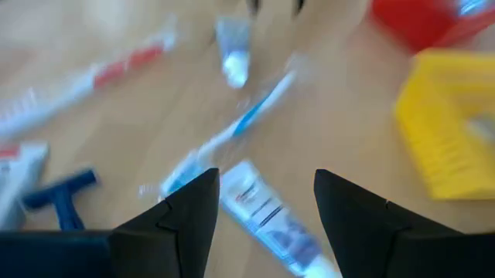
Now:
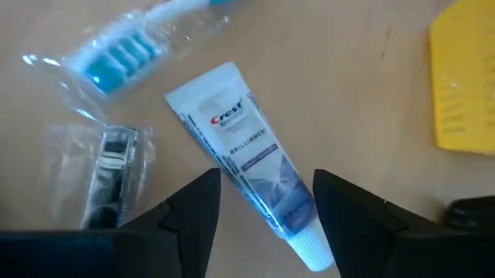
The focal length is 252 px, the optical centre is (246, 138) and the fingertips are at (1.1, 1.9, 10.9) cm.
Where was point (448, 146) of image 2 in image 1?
[445, 194]
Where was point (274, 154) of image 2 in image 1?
[281, 212]
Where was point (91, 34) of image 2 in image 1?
[170, 169]
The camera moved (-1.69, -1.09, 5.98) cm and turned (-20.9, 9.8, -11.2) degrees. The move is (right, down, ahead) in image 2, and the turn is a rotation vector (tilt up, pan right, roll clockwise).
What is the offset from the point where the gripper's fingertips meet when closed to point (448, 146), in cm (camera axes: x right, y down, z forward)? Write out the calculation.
Match in image 1: (445, 194)
Lens distortion: small
With the camera's turn undone = (445, 194) rotated by (20.9, -9.8, 11.2) degrees = (374, 129)
Parallax in x = 374 − 448 = -74 px
Pixels from centre = 374 − 246 = 128 px
Depth = (focal length × move right − pixels from centre × move ahead) / parallax = (252 × (-1.69) − 128 × 5.98) / (-74) = (-425.88 − 765.44) / (-74) = -1191.32 / (-74) = 16.1 cm
Right of the camera ≈ 13.1 cm
Down from the camera ≈ 0.5 cm
Offset = (right, down, depth) − fingertips = (13.1, 0.5, 16.1) − (1.1, 1.9, 10.9) = (12.0, -1.4, 5.2) cm
If I closed now, would that point be between the fingertips? no
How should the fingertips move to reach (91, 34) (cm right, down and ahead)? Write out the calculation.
Match in image 1: (170, 169)
Lens distortion: small
With the camera's turn undone = (170, 169) rotated by (20.9, -9.8, 11.2) degrees = (120, 53)
Parallax in x = 120 − 91 = 29 px
Pixels from centre = 120 − 246 = -126 px
Depth = (focal length × move right − pixels from centre × move ahead) / parallax = (252 × (-1.69) − (-126) × 5.98) / 29 = (-425.88 − (-753.48)) / 29 = 327.6 / 29 = 11.3 cm
Right of the camera = (x − centre x) × depth / focal length = (91 − 246) × 11.3 / 252 = -7.0 cm
Down from the camera = (y − centre y) × depth / focal length = (34 − 138) × 11.3 / 252 = -4.7 cm
Offset = (right, down, depth) − fingertips = (-7.0, -4.7, 11.3) − (1.1, 1.9, 10.9) = (-8.1, -6.6, 0.4) cm
If I closed now, would that point be between the fingertips? no
